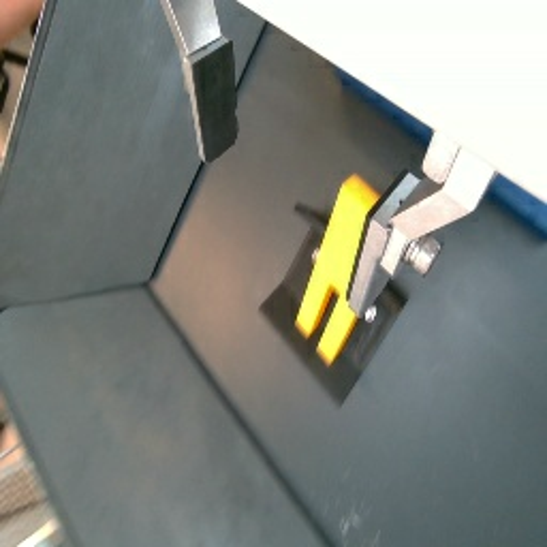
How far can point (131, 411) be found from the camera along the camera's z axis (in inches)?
16.85

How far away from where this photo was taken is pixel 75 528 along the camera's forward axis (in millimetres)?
371

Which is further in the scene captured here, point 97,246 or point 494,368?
point 97,246

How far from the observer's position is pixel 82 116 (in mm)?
408

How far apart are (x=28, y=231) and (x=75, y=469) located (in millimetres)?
243

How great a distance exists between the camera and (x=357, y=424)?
0.371 metres

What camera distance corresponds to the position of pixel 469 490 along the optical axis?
1.063 feet

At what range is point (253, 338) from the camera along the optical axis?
0.428 metres

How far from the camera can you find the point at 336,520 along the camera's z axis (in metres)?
0.385

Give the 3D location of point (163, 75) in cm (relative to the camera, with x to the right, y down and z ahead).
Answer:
(-12.7, -18.1, 40.5)

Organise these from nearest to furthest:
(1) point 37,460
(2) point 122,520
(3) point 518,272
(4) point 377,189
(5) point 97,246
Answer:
(3) point 518,272 < (4) point 377,189 < (2) point 122,520 < (1) point 37,460 < (5) point 97,246

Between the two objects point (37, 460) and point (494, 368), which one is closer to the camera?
point (494, 368)

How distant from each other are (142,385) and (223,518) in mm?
164

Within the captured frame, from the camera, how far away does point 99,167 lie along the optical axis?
43.2 centimetres

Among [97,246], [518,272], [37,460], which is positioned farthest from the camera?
[97,246]

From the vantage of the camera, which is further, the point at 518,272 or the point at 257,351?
the point at 257,351

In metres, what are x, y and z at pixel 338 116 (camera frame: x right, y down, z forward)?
(0.080, -0.132, 0.372)

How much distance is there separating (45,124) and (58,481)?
32.2cm

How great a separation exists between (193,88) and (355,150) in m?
0.261

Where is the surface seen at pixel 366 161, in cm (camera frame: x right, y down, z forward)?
(10.7, -9.1, 36.0)

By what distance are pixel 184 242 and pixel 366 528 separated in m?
0.353

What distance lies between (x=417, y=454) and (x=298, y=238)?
21.7 cm

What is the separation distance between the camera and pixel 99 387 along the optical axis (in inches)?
17.22
